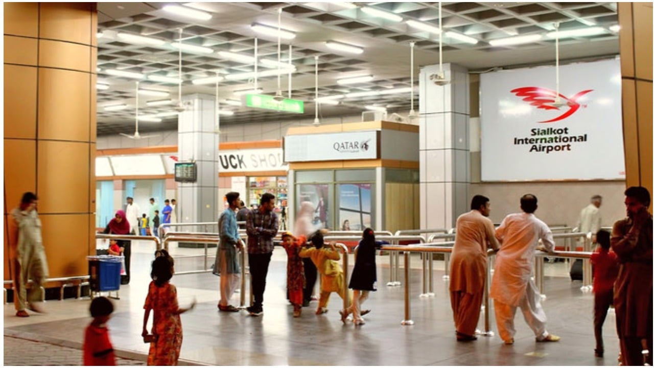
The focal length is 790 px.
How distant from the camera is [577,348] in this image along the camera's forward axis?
800 centimetres

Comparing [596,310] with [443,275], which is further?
[443,275]

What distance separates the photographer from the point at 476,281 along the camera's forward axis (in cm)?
833

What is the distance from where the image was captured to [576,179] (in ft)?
63.9

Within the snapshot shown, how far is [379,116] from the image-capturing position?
77.8ft

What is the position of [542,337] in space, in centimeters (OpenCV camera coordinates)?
(229, 163, 841)

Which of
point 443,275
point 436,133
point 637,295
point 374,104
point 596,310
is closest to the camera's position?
point 637,295

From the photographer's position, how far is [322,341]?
8.52m

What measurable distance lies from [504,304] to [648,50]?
3253 mm

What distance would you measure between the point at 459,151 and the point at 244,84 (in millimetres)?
7663

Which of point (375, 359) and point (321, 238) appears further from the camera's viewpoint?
point (321, 238)

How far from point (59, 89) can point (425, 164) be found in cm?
1163

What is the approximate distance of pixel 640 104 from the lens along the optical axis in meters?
6.00

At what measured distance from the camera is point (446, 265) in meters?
14.9

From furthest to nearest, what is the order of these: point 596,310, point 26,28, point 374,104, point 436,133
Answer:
point 374,104 > point 436,133 > point 26,28 > point 596,310

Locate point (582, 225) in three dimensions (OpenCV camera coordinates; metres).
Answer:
(5.30, 0.86, 16.45)

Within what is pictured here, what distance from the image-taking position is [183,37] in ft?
59.6

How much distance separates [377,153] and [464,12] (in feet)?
24.0

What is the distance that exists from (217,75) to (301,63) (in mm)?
3205

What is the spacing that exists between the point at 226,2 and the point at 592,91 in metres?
9.49

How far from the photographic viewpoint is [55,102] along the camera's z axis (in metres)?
11.7

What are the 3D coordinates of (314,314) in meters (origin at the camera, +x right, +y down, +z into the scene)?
(-0.17, 1.75, 10.61)

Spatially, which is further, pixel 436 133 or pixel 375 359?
pixel 436 133
